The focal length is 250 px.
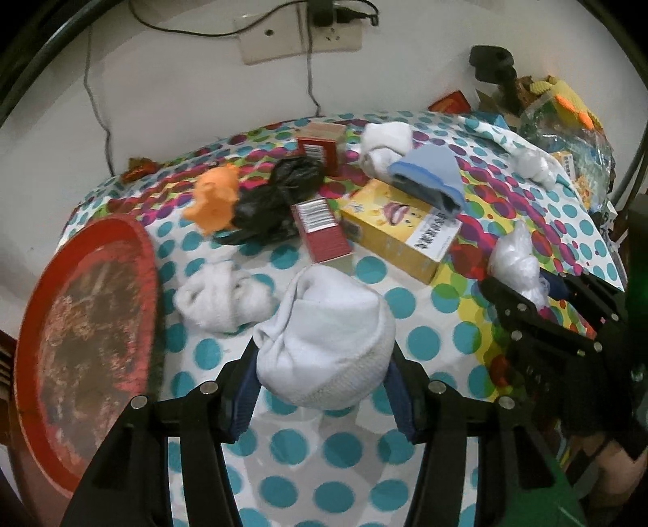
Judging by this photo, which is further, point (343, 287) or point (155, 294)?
point (155, 294)

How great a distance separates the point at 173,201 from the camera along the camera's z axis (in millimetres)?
262

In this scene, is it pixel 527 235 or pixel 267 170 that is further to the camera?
pixel 267 170

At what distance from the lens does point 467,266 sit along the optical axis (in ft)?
0.60

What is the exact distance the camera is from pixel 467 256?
0.616ft

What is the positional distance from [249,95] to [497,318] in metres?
0.41

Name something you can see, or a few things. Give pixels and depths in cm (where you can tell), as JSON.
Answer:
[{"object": "bench", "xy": [425, 339], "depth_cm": 15.6}, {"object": "white sock", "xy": [327, 344], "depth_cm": 8.5}, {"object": "red tray", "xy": [88, 331]}]

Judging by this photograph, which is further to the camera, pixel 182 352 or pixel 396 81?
pixel 396 81

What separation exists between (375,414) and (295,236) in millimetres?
142

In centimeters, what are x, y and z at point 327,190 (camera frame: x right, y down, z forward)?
(0.5, -8.5, 24.2)

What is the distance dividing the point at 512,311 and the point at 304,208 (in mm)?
169

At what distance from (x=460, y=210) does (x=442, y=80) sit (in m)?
0.35

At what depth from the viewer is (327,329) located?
83 millimetres

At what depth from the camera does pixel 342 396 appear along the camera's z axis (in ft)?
0.28

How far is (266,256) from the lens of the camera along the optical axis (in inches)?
8.07

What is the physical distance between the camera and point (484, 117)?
32.2cm

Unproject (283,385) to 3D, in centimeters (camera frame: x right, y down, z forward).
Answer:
(-1.5, 4.1, 8.5)

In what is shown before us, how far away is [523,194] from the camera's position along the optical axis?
0.23 m
